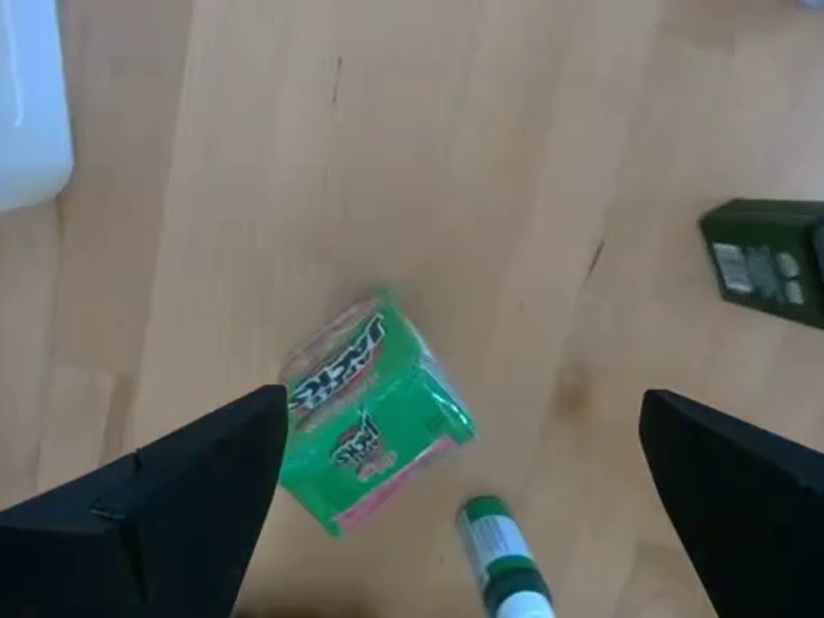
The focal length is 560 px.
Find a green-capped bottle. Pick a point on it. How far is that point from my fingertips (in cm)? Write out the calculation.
Where the fingertips would meet: at (461, 411), depth ≈ 11.0 cm
Green-capped bottle: at (500, 553), depth ≈ 30.0 cm
Forward = object depth − fingertip depth = 30.0 − 11.0 = 19.0 cm
Right of the fingertips ≈ 3.9 cm
Down from the fingertips ≈ 11.0 cm
Distance = √(forward² + right² + down²) = √(19.0² + 3.9² + 11.0²) = 22.3 cm
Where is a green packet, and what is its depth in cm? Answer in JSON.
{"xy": [368, 412], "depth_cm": 19.6}
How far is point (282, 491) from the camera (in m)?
0.333
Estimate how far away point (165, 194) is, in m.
0.287
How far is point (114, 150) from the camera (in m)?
0.279
